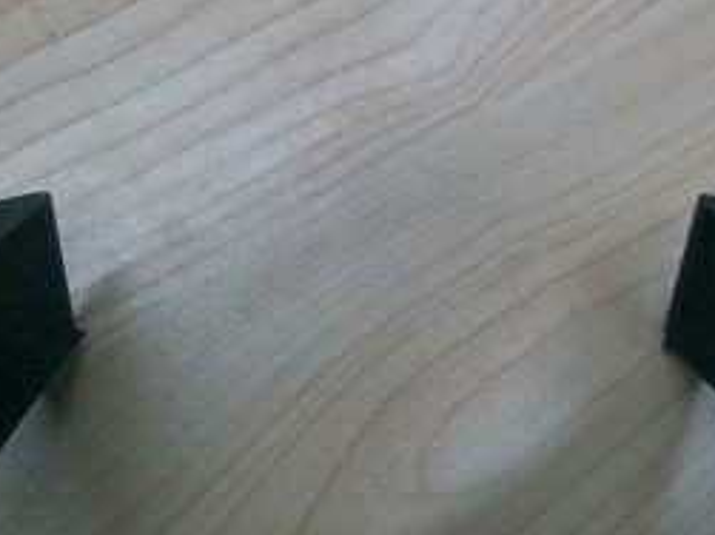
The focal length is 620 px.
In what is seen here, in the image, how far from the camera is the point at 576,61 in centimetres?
11.7

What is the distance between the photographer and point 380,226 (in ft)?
0.34

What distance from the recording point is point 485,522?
9.0cm

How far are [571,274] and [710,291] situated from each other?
0.079 ft

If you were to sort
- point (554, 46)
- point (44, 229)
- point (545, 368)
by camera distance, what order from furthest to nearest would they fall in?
point (554, 46) → point (545, 368) → point (44, 229)

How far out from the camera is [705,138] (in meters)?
0.11

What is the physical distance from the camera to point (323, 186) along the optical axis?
0.10 metres

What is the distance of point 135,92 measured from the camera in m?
0.11

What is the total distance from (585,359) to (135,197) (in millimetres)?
77

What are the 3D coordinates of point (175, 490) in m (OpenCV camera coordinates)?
(-0.026, 0.032, 0.088)

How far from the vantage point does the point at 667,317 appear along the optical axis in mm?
99

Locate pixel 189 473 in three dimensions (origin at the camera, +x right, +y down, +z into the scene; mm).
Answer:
(-24, 30, 89)

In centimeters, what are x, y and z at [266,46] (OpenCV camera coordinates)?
(-1.7, -4.2, 11.4)

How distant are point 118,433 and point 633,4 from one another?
0.401ft

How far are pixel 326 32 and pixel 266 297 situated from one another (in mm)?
53

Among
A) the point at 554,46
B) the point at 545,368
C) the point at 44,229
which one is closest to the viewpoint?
the point at 44,229

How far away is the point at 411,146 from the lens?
10.9 cm

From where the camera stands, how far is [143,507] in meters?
0.09

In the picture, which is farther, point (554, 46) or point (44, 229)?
point (554, 46)

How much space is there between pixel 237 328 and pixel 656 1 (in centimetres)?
10.3

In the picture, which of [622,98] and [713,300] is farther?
[622,98]

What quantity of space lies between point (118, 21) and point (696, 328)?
11.0 centimetres
